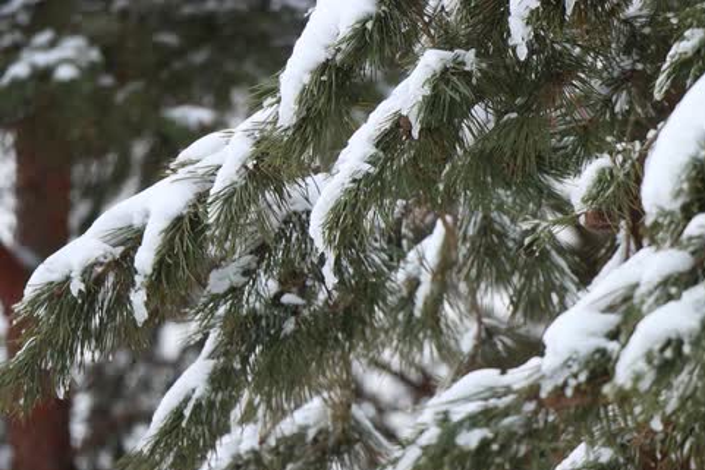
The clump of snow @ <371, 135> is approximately 0.05 m in width.
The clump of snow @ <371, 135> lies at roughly 1.63 m from the camera.
